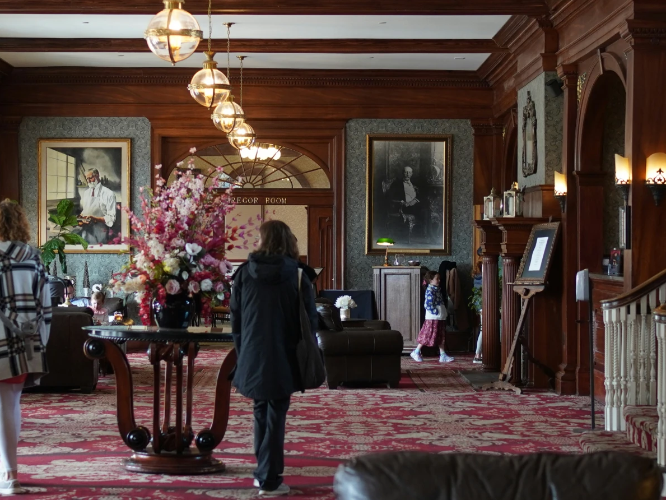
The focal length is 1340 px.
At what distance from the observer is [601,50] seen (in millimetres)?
12338

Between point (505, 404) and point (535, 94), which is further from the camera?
point (535, 94)

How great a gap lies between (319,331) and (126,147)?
20.1 ft

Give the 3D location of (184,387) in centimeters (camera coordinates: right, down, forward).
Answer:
(-160, 147, 1442)

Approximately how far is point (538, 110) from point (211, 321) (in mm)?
7105

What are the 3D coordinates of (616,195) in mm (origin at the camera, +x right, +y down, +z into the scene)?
(2867, -546, 13479)

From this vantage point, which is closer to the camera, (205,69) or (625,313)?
(625,313)

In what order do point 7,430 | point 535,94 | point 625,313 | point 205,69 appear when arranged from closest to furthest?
point 7,430
point 625,313
point 205,69
point 535,94

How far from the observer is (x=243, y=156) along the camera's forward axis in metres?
17.3

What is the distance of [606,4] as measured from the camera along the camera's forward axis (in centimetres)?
1189

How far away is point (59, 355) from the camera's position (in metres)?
13.3

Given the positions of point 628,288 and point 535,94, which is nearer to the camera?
point 628,288

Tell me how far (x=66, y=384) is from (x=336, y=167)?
734cm

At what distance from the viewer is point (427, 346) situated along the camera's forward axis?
61.0 feet

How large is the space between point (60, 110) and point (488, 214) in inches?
259

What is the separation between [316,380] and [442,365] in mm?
9976

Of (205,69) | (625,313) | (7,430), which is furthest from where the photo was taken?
(205,69)

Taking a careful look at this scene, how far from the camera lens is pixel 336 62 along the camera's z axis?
18.7 metres

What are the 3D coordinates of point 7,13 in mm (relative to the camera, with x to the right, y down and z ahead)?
(-3379, -2453, 13828)

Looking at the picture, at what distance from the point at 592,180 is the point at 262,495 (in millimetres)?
6741

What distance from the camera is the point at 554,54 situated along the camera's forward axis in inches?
558

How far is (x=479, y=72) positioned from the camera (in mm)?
19100

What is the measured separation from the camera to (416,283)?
19368mm
